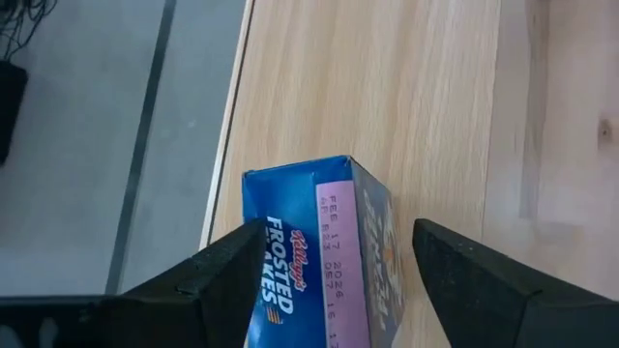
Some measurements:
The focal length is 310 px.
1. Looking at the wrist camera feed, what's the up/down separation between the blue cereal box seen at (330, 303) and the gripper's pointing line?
1.6 centimeters down
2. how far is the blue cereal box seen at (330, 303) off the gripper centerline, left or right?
0.4 centimeters left
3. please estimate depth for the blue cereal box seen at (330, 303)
around 10.0 centimeters
